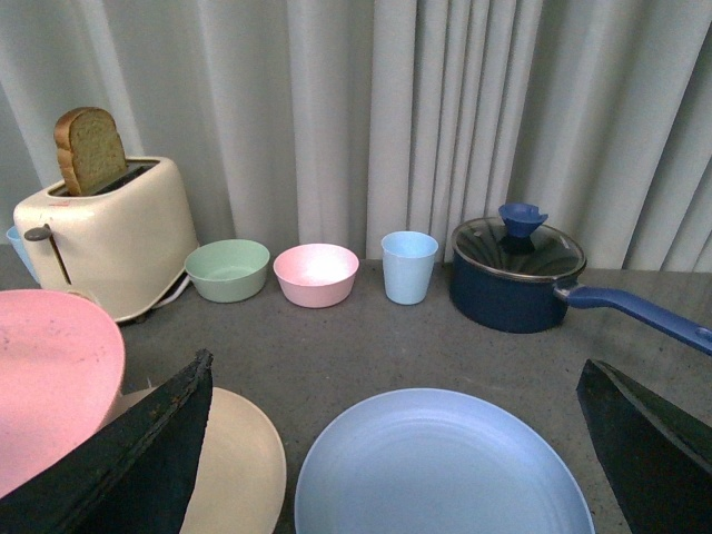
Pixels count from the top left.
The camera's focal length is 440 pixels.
Question: With 12 o'clock as straight ahead, which is closer to the direction of the pink plate near <62, 358> for a viewer in front of the camera looking back at it: 3 o'clock or 9 o'clock? Return JSON.
Answer: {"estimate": "3 o'clock"}

Question: Facing the same way as the lens, would the pink plate near <62, 358> be off to your right or left? Return JSON.
Answer: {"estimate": "left"}

